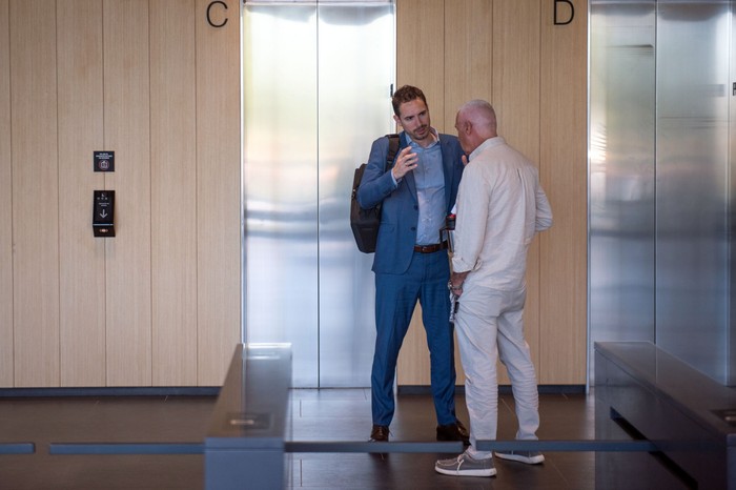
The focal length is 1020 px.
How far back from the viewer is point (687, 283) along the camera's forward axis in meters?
6.97

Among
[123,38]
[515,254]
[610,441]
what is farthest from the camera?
[123,38]

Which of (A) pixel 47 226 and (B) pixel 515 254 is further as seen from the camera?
(A) pixel 47 226

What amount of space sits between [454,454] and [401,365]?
166 cm

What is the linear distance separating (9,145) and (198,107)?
1.23 m

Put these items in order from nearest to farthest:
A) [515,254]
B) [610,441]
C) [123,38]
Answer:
[610,441], [515,254], [123,38]

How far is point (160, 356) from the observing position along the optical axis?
22.0 feet

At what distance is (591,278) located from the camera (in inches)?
268

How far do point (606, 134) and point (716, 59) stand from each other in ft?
3.15

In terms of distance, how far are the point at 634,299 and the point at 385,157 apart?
2470 millimetres

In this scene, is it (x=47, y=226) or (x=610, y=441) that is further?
(x=47, y=226)

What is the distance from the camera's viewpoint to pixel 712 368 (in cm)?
704

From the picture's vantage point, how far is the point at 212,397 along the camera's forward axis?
670 cm

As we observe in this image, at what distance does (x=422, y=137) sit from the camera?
17.2 ft

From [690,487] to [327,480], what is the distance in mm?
2480

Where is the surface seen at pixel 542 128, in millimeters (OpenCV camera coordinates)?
(1143, -763, 6695)

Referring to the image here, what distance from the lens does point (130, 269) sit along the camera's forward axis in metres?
6.66

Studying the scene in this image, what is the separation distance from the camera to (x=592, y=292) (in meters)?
6.83

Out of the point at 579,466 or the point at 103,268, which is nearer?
the point at 579,466

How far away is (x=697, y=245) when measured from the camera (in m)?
6.97

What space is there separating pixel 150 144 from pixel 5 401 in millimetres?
1910

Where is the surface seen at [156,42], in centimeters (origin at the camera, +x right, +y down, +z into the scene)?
(-137, -131, 660)

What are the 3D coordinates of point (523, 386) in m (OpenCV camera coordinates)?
(0.75, 0.69, 4.95)
